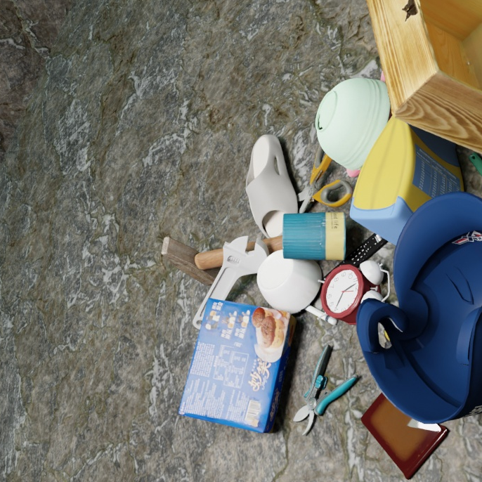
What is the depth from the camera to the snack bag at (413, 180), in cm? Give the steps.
Opposite edges: (436, 135), (381, 237)
True size across the view ≈ 17.6 cm
Size in pixels = sqrt((436 - 381)^2 + (237 - 135)^2) = 116 px
Focal length ≈ 640 px
Depth = focal length * true size / size in pixels = 640 * 17.6 / 116 = 97.1 cm
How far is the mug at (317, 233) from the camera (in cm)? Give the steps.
Opposite edges: (281, 236), (346, 236)
True size across the view ≈ 11.1 cm
Size in pixels = 346 - 281 = 65 px
Depth = focal length * true size / size in pixels = 640 * 11.1 / 65 = 109.3 cm
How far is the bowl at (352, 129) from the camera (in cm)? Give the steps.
Opposite edges: (379, 80), (334, 160)
True size across the view ≈ 14.7 cm
Size in pixels = sqrt((379 - 334)^2 + (160 - 80)^2) = 92 px
Depth = focal length * true size / size in pixels = 640 * 14.7 / 92 = 102.3 cm
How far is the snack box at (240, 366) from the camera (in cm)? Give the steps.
Opposite edges: (252, 305), (224, 424)
True size across the view ≈ 21.2 cm
Size in pixels = sqrt((252 - 224)^2 + (424 - 305)^2) = 122 px
Depth = focal length * true size / size in pixels = 640 * 21.2 / 122 = 111.2 cm
